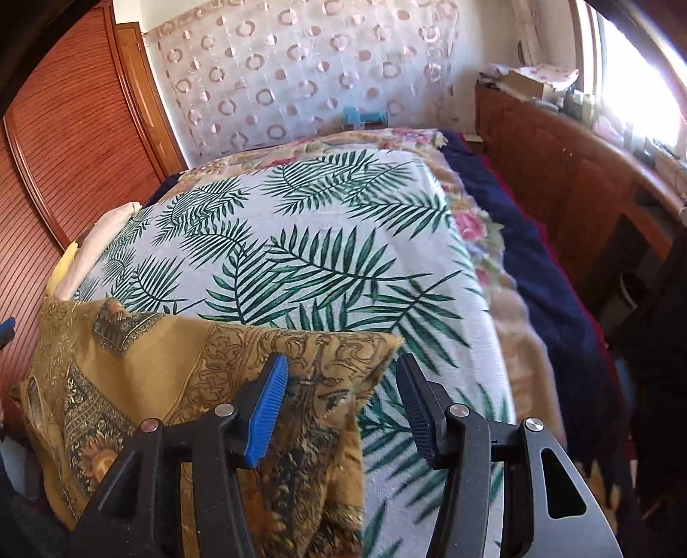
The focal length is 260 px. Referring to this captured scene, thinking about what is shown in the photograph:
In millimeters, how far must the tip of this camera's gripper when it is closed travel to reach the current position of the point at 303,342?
24

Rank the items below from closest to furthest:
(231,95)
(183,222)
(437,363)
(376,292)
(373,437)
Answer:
(373,437)
(437,363)
(376,292)
(183,222)
(231,95)

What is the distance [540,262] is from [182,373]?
0.716 m

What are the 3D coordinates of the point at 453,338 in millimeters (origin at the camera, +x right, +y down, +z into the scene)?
(68, 28, 150)

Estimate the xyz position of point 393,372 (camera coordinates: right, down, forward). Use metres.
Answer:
(0.029, 0.045, 0.141)

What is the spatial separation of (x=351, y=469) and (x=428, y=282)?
0.131 m

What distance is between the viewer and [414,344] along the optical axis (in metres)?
0.152

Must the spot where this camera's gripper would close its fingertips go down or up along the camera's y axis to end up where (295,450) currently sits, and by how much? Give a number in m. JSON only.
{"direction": "down", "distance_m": 0.033}

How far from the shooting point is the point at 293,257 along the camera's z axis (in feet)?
0.732

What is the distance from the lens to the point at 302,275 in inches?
8.14

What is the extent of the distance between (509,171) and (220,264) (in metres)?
1.734

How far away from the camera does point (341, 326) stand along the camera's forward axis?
171mm

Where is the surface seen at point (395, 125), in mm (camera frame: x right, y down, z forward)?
(397, -1231, 1664)

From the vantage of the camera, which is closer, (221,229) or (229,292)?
(229,292)

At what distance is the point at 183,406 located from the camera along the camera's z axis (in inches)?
4.90

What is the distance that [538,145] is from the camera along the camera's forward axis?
3.073 feet

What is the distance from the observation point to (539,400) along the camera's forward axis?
0.354 metres

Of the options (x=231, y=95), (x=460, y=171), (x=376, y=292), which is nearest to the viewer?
(x=376, y=292)

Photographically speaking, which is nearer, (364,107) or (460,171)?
(460,171)

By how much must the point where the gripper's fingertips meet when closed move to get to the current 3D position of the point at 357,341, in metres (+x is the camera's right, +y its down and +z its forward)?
(0.007, -0.011, 0.004)

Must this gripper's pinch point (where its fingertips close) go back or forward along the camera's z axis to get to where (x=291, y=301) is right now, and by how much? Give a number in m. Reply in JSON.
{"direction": "forward", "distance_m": 0.062}

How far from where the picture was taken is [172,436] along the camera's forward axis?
6.2 centimetres

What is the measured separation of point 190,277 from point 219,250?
4.1 cm

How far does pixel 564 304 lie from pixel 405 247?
509mm

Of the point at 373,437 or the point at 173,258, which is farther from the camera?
the point at 173,258

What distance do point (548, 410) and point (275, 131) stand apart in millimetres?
2173

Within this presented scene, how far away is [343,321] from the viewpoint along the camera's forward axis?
0.174m
